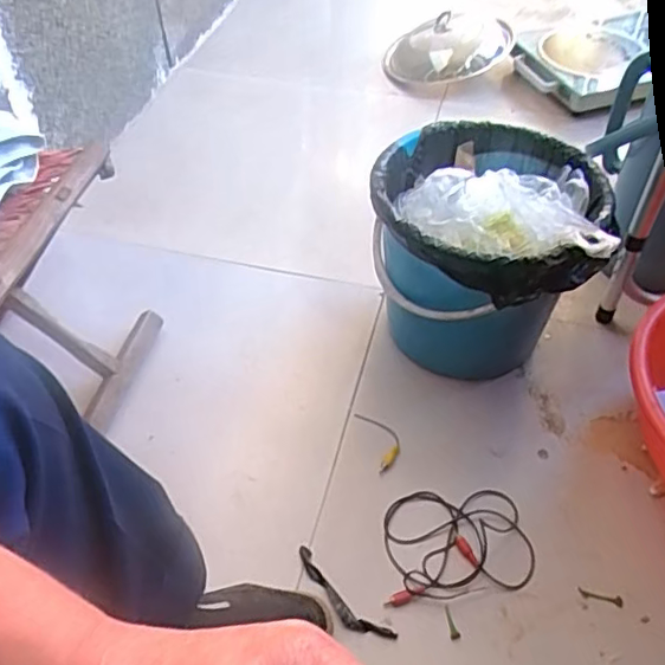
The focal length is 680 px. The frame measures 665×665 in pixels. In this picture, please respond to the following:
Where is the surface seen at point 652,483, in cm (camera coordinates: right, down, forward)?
(37.5, 17.7, 79.4)

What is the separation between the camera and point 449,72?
1.299 metres

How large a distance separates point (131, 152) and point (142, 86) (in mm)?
208

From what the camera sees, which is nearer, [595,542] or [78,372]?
[595,542]

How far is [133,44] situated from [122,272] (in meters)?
0.476

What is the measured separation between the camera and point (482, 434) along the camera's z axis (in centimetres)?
84.1

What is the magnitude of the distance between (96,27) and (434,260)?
30.23 inches

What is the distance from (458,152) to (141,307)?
50.2cm

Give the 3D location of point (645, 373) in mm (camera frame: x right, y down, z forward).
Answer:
(345, 45, 749)

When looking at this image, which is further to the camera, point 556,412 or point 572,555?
point 556,412

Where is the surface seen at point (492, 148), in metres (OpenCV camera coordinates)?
(0.201, -0.230, 0.849)

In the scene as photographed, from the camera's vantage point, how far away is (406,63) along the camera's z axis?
1322 millimetres

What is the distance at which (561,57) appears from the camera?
4.275 feet

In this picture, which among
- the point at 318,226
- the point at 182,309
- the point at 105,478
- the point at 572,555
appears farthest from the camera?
the point at 318,226

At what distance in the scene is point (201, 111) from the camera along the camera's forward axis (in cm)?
122.1

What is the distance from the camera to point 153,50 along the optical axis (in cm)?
129.6

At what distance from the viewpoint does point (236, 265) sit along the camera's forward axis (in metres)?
1.054

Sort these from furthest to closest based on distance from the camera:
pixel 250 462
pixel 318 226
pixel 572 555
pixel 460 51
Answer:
1. pixel 460 51
2. pixel 318 226
3. pixel 250 462
4. pixel 572 555

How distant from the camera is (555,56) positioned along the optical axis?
1307 mm

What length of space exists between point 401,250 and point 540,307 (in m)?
0.196

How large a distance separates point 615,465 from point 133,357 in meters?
0.620

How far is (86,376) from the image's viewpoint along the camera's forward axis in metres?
0.871

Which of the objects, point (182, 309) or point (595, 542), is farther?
point (182, 309)
